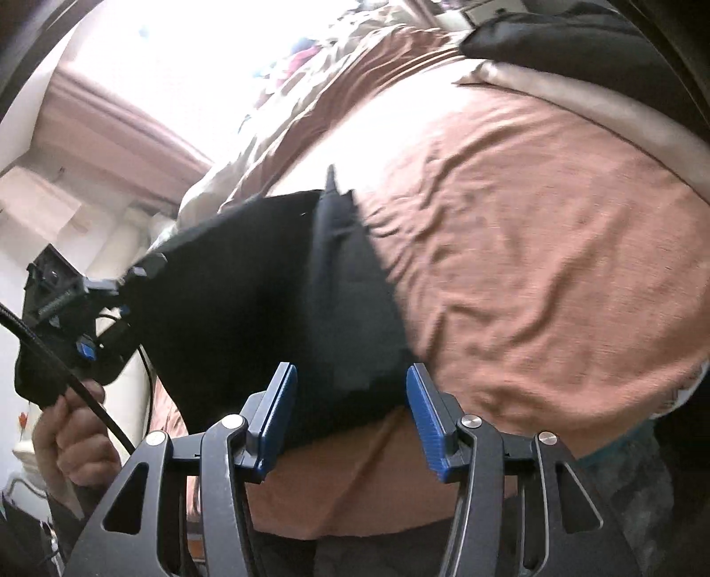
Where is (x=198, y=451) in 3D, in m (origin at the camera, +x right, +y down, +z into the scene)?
(-0.045, 0.044, 0.067)

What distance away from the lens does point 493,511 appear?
0.144 ft

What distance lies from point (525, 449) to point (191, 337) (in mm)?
180

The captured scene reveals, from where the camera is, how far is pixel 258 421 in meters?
0.079

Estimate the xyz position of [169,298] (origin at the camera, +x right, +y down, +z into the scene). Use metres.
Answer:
(-0.110, -0.004, 0.148)

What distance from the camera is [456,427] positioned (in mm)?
75

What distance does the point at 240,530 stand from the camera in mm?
41

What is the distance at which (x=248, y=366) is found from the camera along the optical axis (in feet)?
0.591

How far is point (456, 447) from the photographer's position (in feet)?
0.234

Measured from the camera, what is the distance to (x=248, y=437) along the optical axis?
2.86 inches

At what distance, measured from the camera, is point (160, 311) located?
5.58 inches

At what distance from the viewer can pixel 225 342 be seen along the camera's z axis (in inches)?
6.82

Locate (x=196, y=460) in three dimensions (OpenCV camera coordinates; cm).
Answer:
(-4.4, 4.5, 6.4)

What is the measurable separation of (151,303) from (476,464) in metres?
0.176
